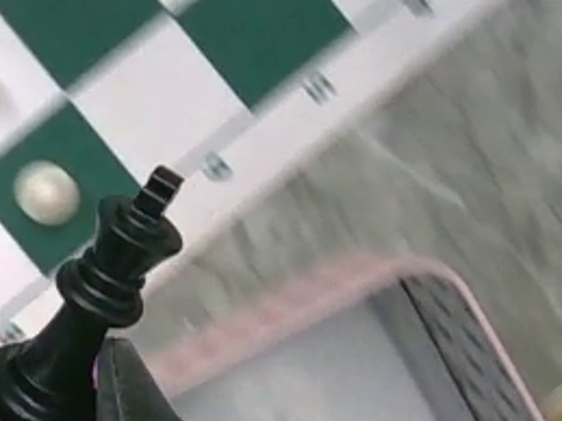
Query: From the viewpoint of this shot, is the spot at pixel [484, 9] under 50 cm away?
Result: yes
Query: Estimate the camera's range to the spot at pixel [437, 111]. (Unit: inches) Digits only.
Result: 11.2
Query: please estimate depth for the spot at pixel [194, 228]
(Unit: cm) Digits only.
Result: 26.7
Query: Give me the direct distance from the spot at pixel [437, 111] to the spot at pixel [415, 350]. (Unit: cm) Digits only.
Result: 6.8
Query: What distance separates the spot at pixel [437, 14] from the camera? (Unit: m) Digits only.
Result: 0.284
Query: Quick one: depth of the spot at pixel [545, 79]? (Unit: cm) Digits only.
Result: 29.2
